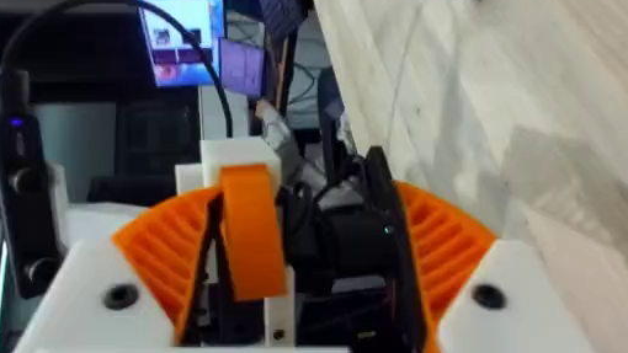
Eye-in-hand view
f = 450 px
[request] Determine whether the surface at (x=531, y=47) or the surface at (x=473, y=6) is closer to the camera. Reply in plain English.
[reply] Pretty sure it's the surface at (x=531, y=47).
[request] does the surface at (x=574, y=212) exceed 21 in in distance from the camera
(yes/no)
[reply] No.
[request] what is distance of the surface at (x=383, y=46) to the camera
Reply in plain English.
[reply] Maybe 18.4 in.
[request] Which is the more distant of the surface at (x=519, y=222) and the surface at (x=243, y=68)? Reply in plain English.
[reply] It would be the surface at (x=243, y=68).
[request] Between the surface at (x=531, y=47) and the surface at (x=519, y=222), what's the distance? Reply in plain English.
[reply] Around 4.0 in, point to point.
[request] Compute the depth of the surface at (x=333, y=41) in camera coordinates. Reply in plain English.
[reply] 25.3 in.
